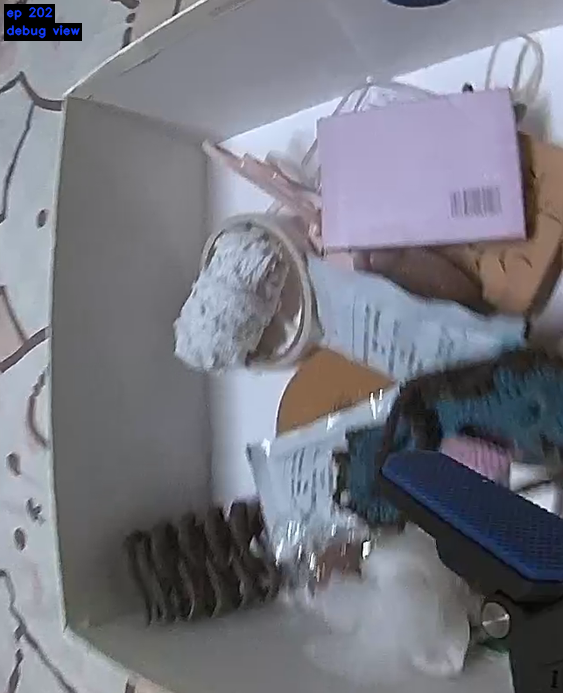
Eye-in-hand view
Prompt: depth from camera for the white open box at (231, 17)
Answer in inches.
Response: 8.2

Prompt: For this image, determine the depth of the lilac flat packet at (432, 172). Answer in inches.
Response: 8.6

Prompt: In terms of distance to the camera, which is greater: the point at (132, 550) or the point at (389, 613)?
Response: point at (132, 550)

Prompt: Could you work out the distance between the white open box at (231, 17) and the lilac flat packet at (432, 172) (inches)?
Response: 4.5

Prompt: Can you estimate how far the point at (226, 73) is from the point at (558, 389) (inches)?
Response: 8.8

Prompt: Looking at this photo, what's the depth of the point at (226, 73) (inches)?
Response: 10.1

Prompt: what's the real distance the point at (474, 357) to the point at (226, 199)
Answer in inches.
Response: 7.8

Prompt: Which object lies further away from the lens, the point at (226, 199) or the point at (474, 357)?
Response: point at (226, 199)

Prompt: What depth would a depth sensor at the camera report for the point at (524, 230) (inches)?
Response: 7.9

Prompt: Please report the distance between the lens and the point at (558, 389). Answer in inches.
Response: 7.0

